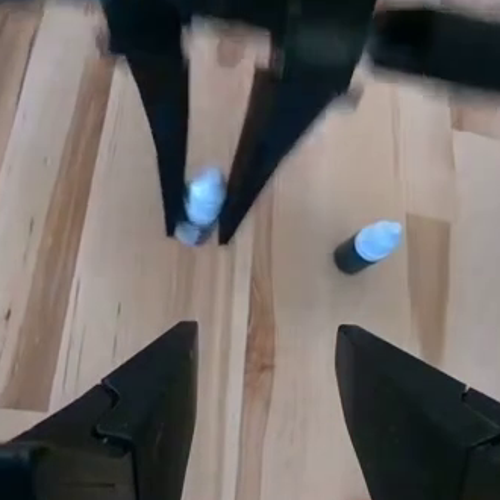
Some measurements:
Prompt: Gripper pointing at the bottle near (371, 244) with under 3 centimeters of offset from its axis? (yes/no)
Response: no

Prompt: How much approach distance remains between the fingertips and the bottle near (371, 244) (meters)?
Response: 0.140

